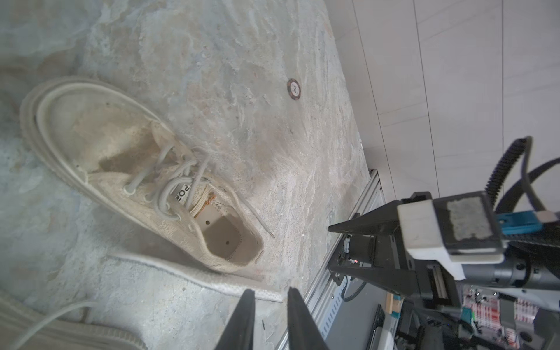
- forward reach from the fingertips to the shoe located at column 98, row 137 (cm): 10.2
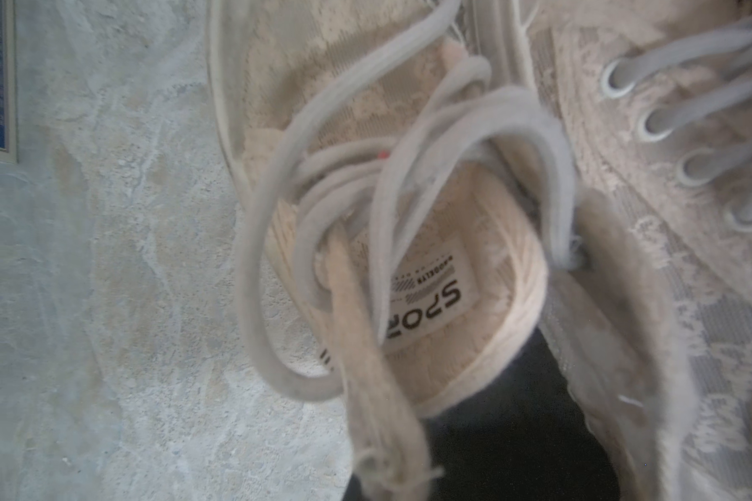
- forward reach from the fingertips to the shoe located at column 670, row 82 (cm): 4.3
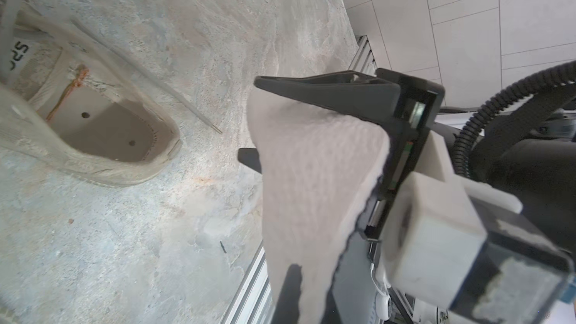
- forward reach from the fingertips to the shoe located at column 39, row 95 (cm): 10.2
